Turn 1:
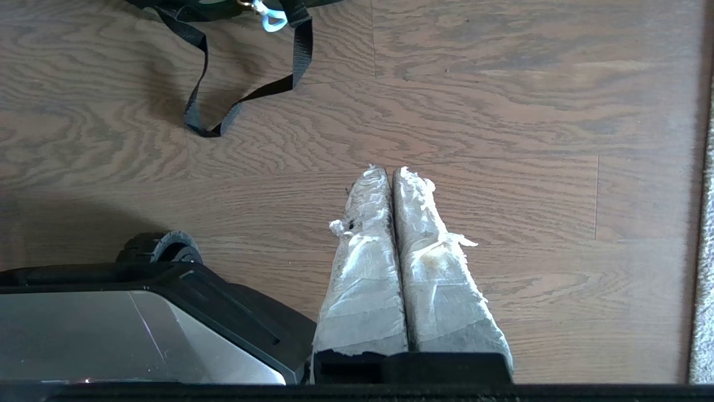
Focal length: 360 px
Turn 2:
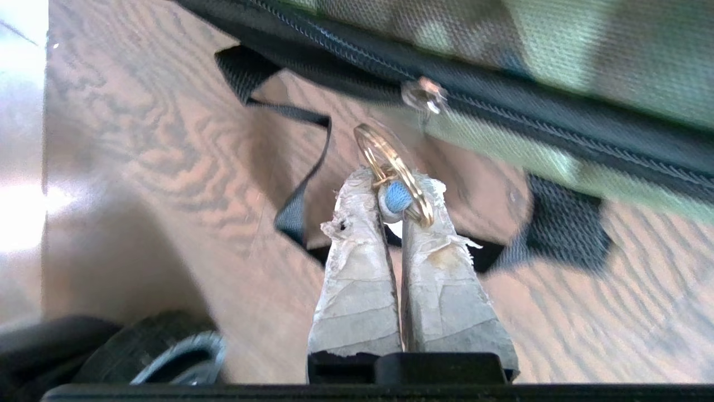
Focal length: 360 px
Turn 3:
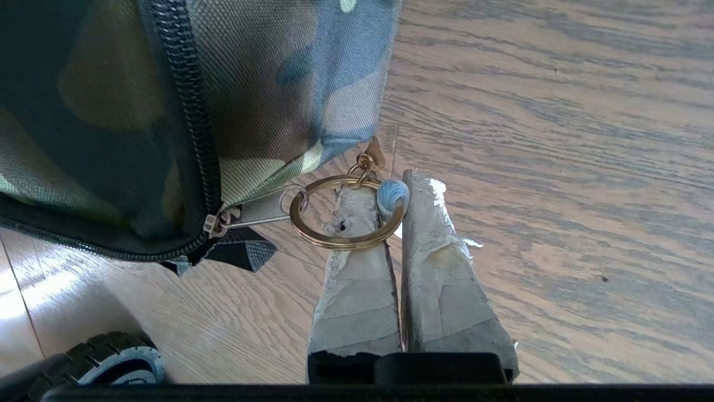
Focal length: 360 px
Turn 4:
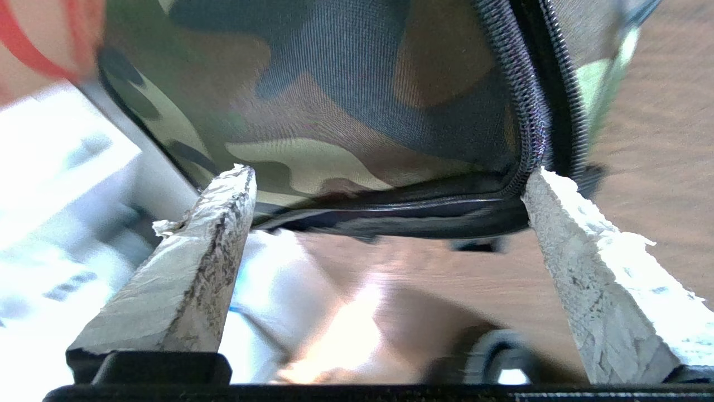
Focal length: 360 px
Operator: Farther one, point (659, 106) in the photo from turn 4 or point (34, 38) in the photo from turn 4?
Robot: Point (34, 38) in the photo from turn 4.
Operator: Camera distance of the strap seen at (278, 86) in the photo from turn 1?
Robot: 52.3 cm.
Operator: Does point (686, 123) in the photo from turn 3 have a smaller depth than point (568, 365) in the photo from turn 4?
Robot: Yes.
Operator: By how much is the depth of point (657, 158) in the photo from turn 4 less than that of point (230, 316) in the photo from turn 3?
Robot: 13.9 cm.
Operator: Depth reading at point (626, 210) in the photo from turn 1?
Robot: 53.0 cm.
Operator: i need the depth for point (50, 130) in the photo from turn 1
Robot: 57.8 cm.
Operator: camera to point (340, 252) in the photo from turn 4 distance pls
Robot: 68.2 cm.
